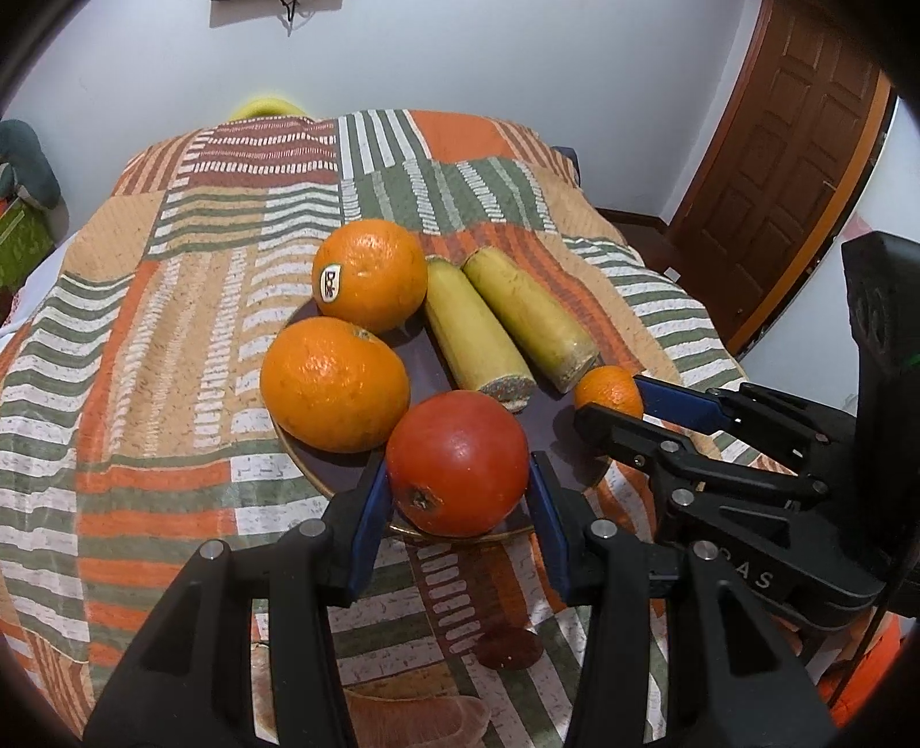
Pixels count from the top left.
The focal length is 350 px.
The red tomato width?
Answer:
1.7 inches
Camera distance of the red tomato?
Answer:
3.9 inches
How far does the dark plate lie from the point of view of this shot?
Answer:
7.6 inches
Report the depth value at the striped patchwork blanket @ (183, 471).
Answer:
5.1 inches
